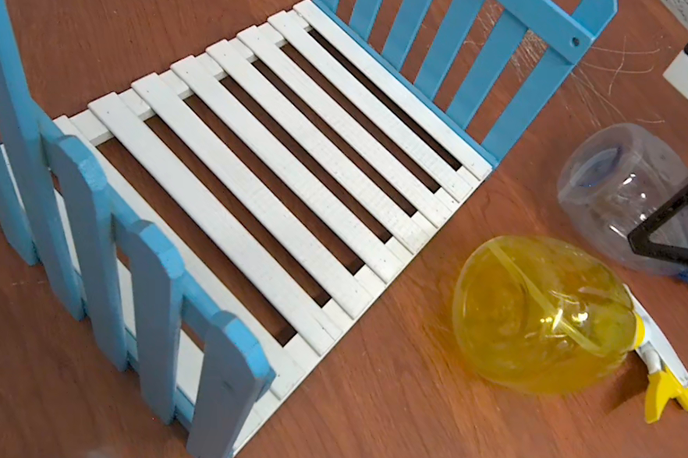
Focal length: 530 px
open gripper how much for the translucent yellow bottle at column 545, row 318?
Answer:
0.110 metres
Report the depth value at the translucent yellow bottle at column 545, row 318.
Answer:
0.291 metres
